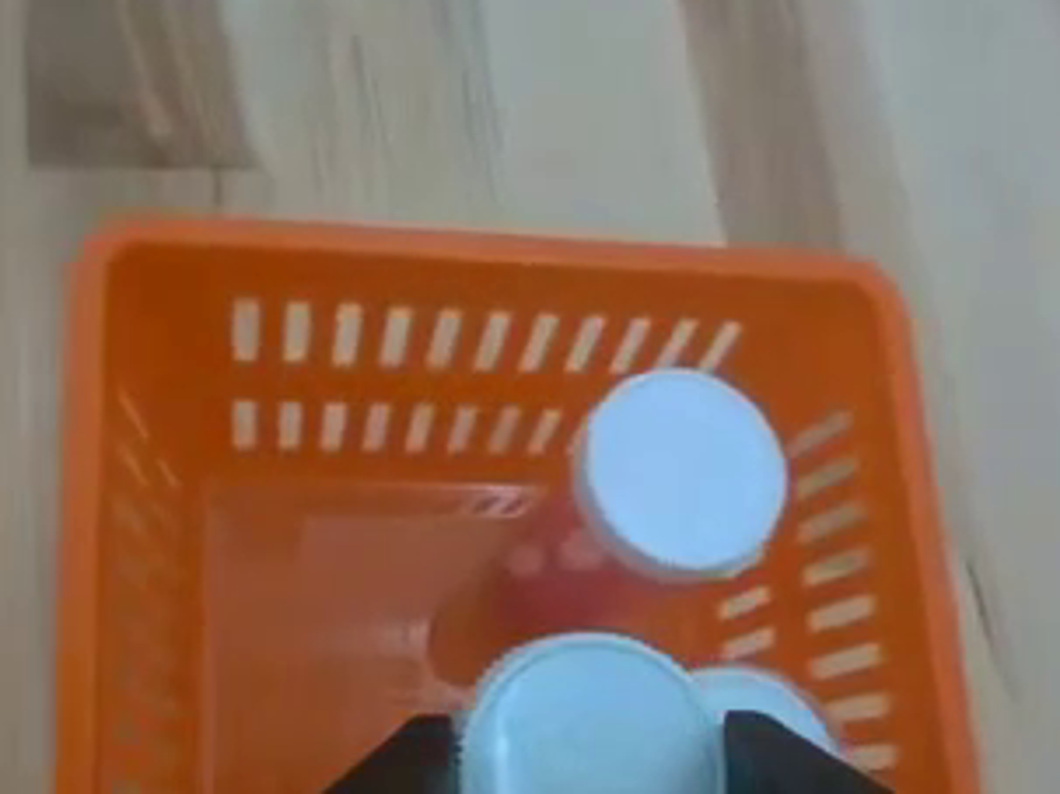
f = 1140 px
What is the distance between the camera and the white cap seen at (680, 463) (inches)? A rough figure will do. Approximately 6 inches
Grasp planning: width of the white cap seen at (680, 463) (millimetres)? Approximately 27 millimetres
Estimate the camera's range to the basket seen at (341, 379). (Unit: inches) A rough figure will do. Approximately 7 inches
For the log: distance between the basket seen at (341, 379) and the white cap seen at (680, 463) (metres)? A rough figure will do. Approximately 0.06 metres
